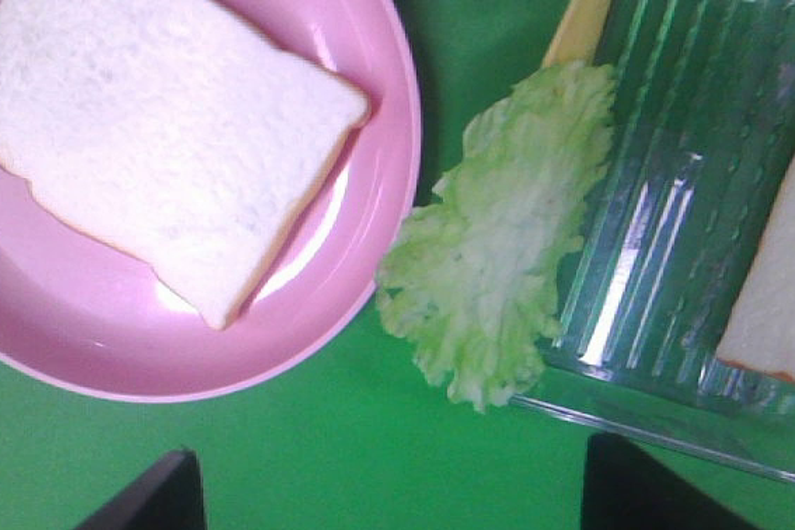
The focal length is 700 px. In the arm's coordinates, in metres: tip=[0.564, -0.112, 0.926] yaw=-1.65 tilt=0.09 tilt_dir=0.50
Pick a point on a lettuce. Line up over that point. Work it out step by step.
Lettuce: at (469, 269)
Spot straight below the gripper: (392, 324)
Gap right in the image ≈ 0.024 m
Gap up in the image ≈ 0.014 m
Image right, in the arm's axes = (cos(yaw), sin(yaw)) = (cos(-1.65), sin(-1.65)) = (-0.079, -0.997)
Image up, in the arm's axes = (-sin(yaw), cos(yaw)) = (0.997, -0.079)
Move = gap right × image right + gap up × image up = 0.024 × (-0.079, -0.997) + 0.014 × (0.997, -0.079) = (0.012, -0.025) m
New position = tip + move = (0.564, -0.112) + (0.012, -0.025) = (0.576, -0.137) m
Length of the move = √(0.012² + (-0.025)²) = 0.028 m
Lined up already (within 0.02 m)? 0.028 ≥ 0.02, so no
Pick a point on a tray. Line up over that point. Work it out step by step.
Tray: at (721, 76)
Spot straight below the gripper: (392, 324)
Gap right in the image ≈ 0.127 m
Gap up in the image ≈ 0.074 m
Image right, in the arm's axes = (cos(yaw), sin(yaw)) = (cos(-1.65), sin(-1.65)) = (-0.079, -0.997)
Image up, in the arm's axes = (-sin(yaw), cos(yaw)) = (0.997, -0.079)
Move = gap right × image right + gap up × image up = 0.127 × (-0.079, -0.997) + 0.074 × (0.997, -0.079) = (0.064, -0.132) m
New position = tip + move = (0.564, -0.112) + (0.064, -0.132) = (0.628, -0.244) m
Length of the move = √(0.064² + (-0.132)²) = 0.147 m
Lined up already (within 0.02 m)? 0.147 ≥ 0.02, so no
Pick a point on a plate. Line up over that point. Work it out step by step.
Plate: at (66, 309)
Spot straight below the gripper: (392, 324)
Gap right in the image ≈ -0.133 m
Gap up in the image ≈ -0.019 m (measured parallel to the ground, though from here the point appears above the landing spot)
Image right, in the arm's axes = (cos(yaw), sin(yaw)) = (cos(-1.65), sin(-1.65)) = (-0.079, -0.997)
Image up, in the arm's axes = (-sin(yaw), cos(yaw)) = (0.997, -0.079)
Move = gap right × image right + gap up × image up = -0.133 × (-0.079, -0.997) + (-0.019) × (0.997, -0.079) = (-0.008, 0.134) m
New position = tip + move = (0.564, -0.112) + (-0.008, 0.134) = (0.556, 0.022) m
Length of the move = √((-0.008)² + 0.134²) = 0.134 m
Lined up already (within 0.02 m)? 0.134 ≥ 0.02, so no
